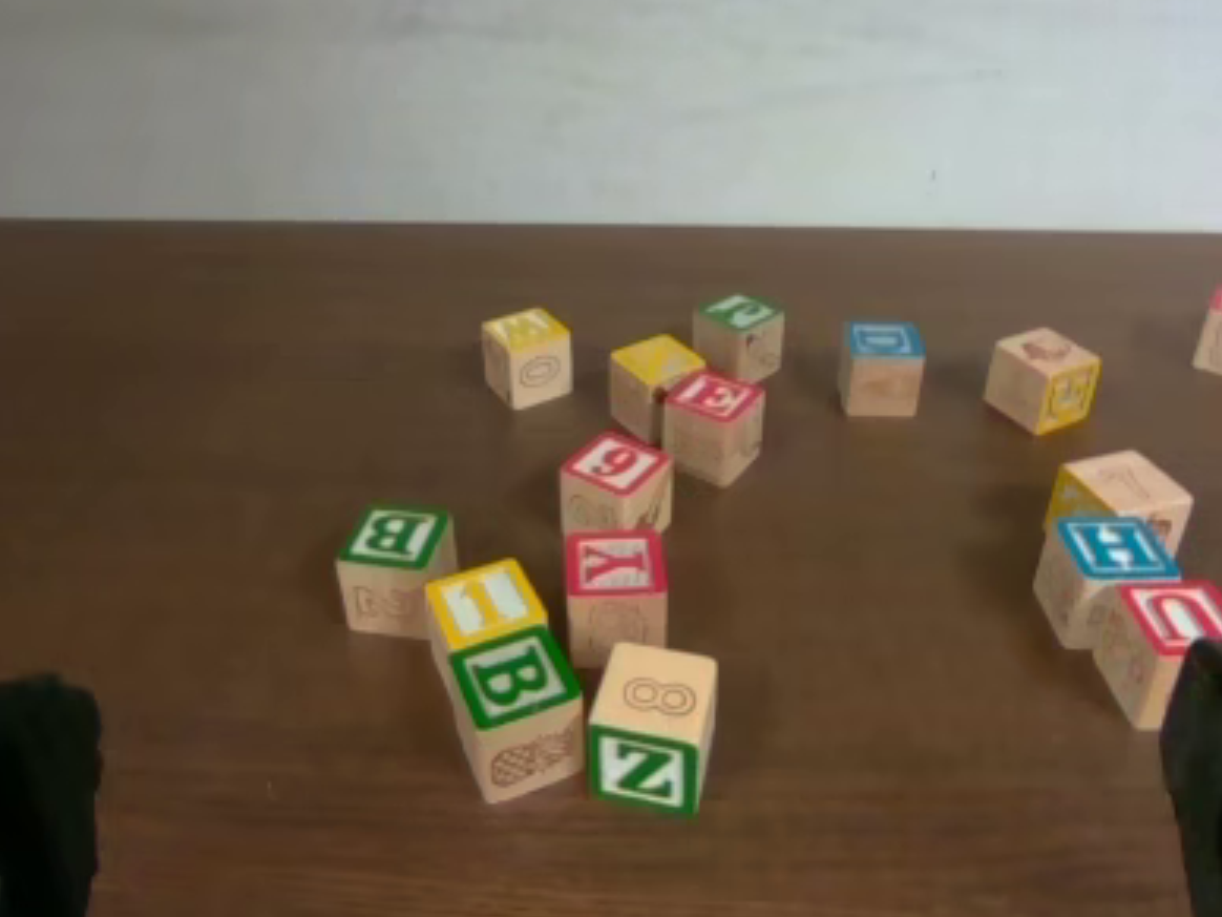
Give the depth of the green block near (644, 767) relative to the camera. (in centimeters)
26.9 cm
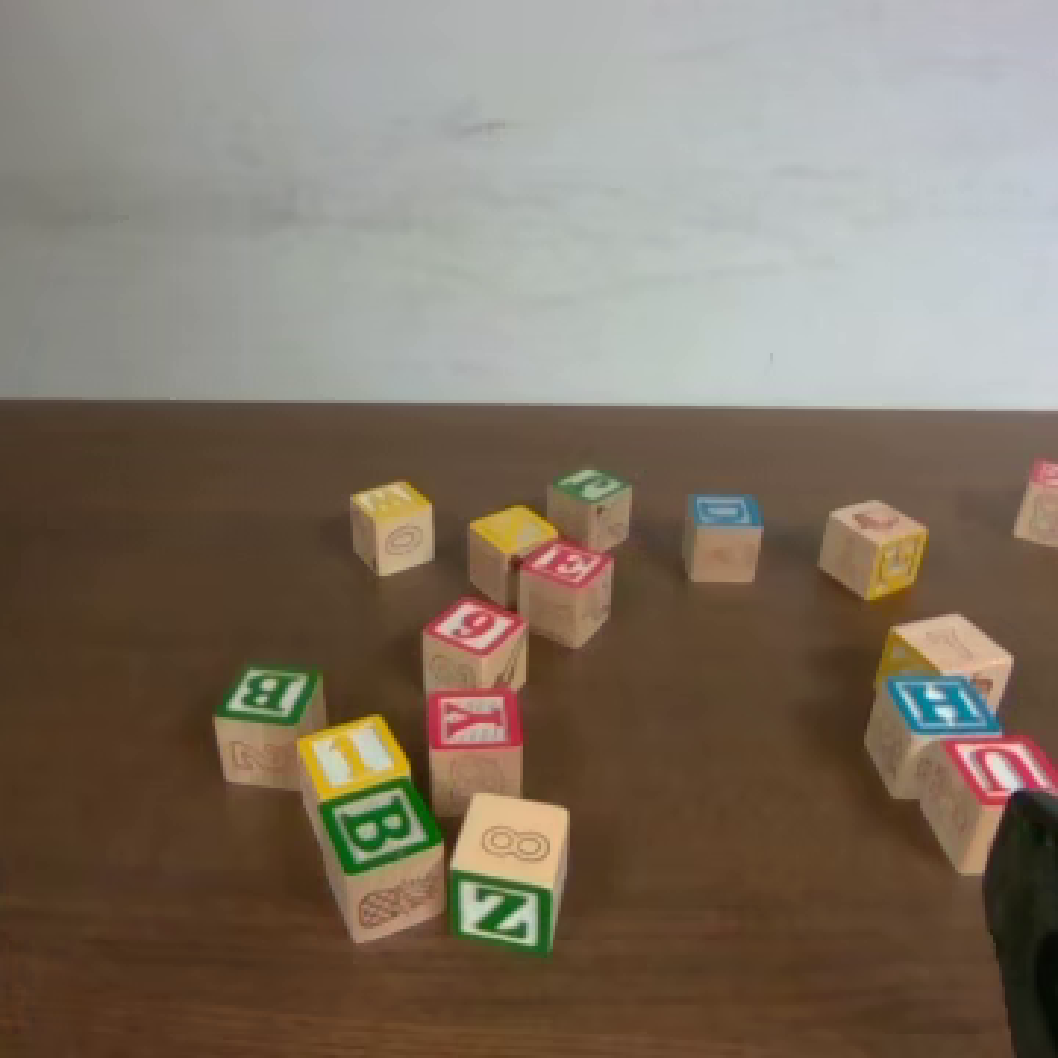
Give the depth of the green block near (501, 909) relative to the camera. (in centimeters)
26.8 cm
